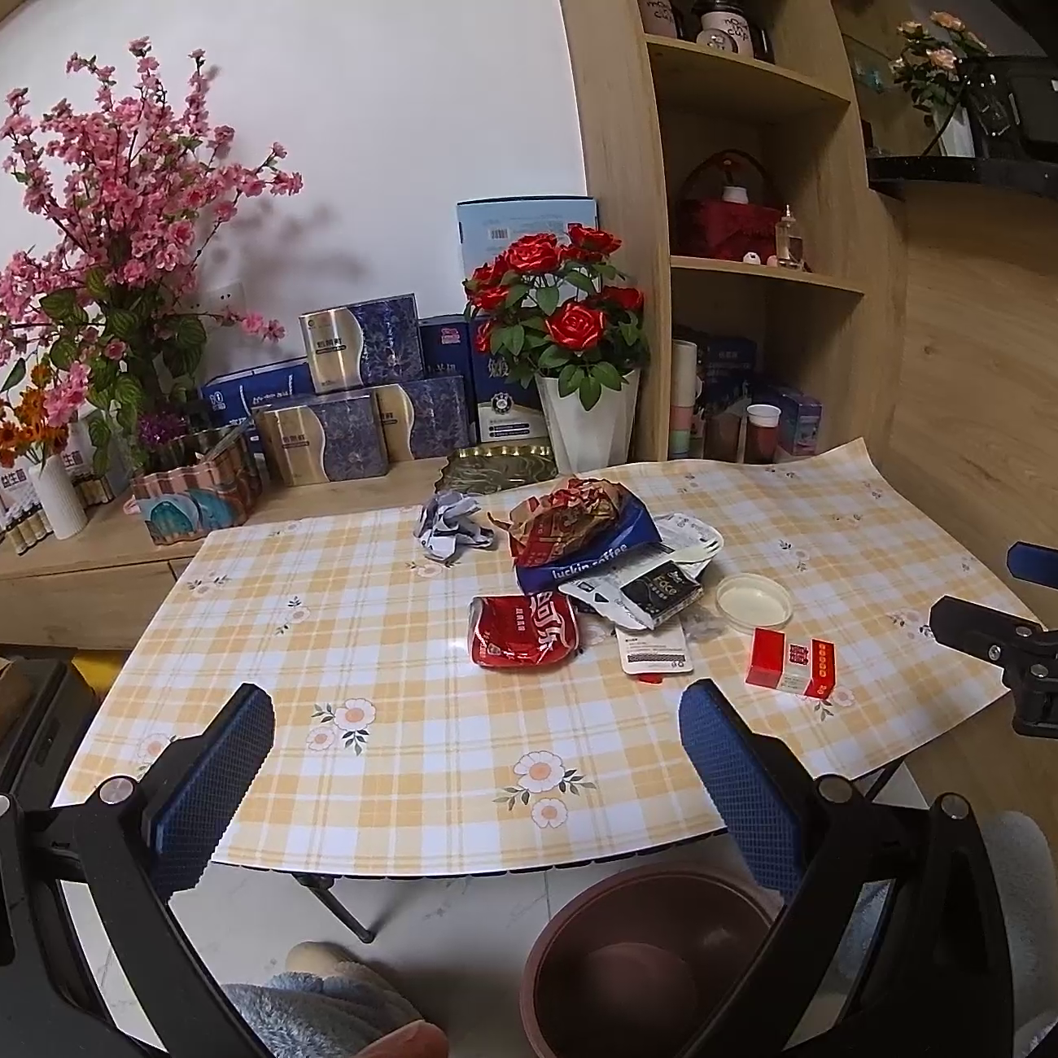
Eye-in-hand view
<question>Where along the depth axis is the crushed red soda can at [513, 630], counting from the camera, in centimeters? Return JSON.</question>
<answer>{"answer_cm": 47}</answer>
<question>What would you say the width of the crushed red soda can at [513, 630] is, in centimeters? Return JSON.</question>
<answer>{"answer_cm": 10}</answer>
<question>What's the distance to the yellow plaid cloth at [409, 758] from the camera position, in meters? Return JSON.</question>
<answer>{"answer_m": 0.38}</answer>
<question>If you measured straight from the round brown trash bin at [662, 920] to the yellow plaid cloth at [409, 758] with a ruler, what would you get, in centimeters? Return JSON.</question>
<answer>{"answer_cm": 39}</answer>
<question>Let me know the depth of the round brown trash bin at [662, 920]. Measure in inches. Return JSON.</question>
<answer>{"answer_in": 17}</answer>
